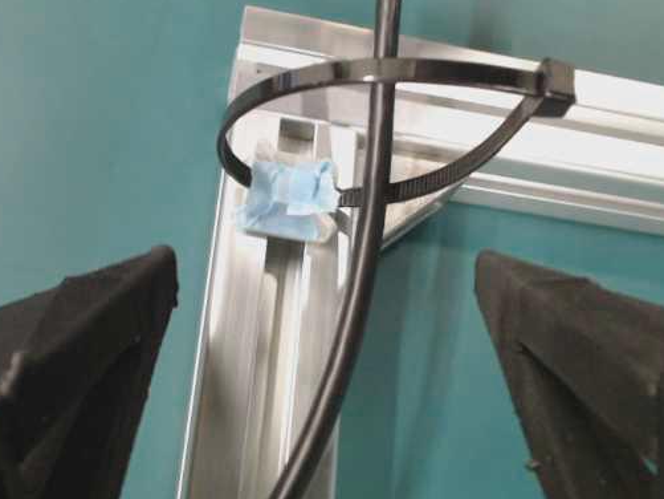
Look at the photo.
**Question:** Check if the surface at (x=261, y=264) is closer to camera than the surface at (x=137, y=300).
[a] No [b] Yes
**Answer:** [a] No

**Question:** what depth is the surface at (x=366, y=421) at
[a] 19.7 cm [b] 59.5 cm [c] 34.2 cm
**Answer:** [a] 19.7 cm

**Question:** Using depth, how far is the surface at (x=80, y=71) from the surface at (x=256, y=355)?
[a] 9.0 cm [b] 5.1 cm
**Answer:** [a] 9.0 cm

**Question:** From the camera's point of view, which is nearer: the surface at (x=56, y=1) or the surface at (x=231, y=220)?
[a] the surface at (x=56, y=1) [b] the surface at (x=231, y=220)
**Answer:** [b] the surface at (x=231, y=220)

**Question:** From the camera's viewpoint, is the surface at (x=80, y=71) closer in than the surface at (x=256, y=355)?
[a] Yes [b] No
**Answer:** [b] No

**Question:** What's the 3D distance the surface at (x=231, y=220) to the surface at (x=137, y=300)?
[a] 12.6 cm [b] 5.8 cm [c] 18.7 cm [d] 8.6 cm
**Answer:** [b] 5.8 cm

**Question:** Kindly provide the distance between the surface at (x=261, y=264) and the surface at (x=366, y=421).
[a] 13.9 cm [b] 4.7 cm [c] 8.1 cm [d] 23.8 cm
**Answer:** [b] 4.7 cm

